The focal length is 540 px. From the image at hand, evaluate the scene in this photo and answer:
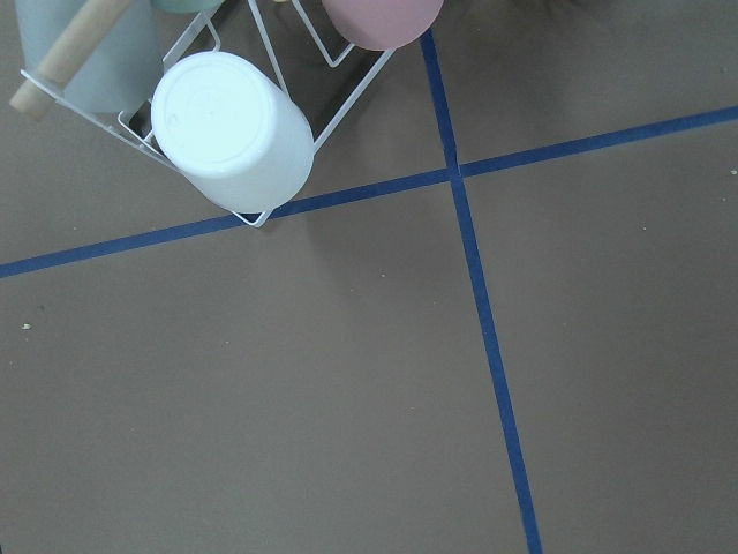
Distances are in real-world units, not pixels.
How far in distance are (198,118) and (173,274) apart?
19.2cm

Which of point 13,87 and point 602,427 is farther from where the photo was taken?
point 13,87

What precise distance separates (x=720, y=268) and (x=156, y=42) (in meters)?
0.41

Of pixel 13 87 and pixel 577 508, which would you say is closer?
pixel 577 508

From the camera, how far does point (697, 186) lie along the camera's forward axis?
1.284 feet

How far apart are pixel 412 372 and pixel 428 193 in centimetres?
13.4

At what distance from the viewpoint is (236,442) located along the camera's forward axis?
405mm

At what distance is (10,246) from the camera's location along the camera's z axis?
1.367 ft

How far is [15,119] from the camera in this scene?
418 mm

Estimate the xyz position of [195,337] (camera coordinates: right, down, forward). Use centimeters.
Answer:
(-13.2, 4.4, 40.8)

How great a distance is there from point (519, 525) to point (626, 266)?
206 mm

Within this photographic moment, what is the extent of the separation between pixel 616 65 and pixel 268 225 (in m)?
0.28

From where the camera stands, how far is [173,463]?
1.334ft

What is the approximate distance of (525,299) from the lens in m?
0.40

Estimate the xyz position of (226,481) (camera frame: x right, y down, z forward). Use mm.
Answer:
(-108, 152, 404)

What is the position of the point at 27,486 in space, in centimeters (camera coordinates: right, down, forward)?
(-26.5, 15.9, 41.2)

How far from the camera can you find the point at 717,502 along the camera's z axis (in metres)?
0.39

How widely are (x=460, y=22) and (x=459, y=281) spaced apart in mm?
194

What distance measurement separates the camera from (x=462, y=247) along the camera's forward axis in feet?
1.31

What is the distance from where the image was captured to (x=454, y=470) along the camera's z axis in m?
0.40
